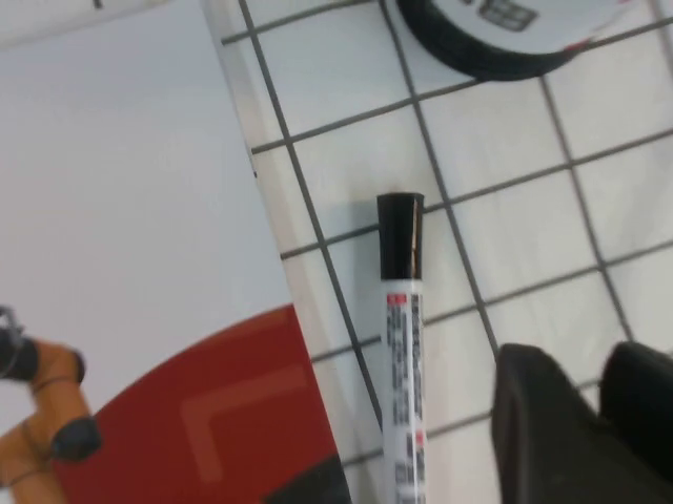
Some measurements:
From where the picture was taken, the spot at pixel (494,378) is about 23 centimeters away.
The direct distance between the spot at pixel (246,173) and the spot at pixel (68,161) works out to 6 centimeters.
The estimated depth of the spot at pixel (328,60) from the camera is 23 centimeters.
